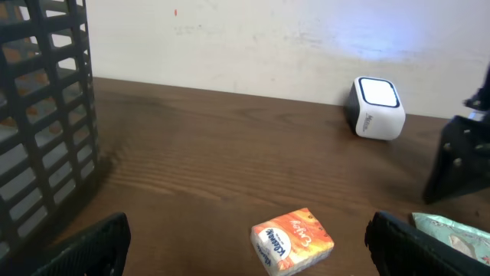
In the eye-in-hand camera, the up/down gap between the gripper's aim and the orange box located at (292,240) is 123 millimeters down.
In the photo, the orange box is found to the right of the gripper.
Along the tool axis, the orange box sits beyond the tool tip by 103 millimeters.
